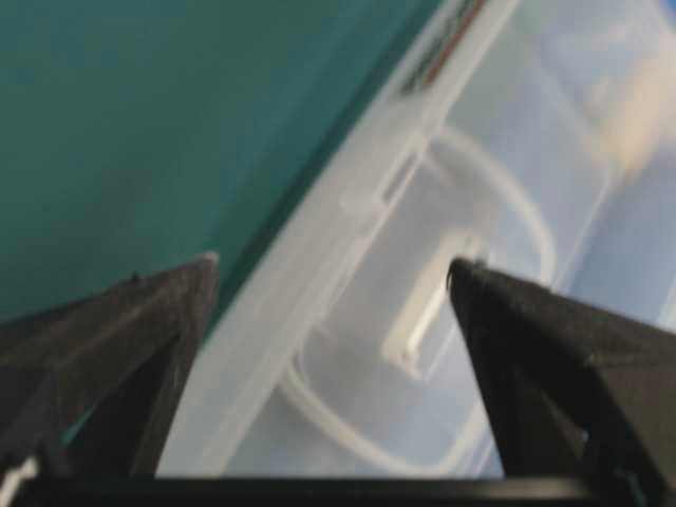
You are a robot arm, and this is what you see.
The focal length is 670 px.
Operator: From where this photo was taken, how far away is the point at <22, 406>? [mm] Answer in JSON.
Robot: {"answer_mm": 90}
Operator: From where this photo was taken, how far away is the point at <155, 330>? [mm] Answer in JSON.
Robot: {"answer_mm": 128}
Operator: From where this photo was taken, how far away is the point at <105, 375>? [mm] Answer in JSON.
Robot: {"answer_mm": 106}
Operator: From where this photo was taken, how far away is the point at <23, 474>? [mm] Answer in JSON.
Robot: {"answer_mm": 87}
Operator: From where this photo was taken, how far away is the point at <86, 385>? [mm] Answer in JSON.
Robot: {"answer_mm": 99}
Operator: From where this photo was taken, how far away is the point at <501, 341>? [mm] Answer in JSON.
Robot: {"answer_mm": 130}
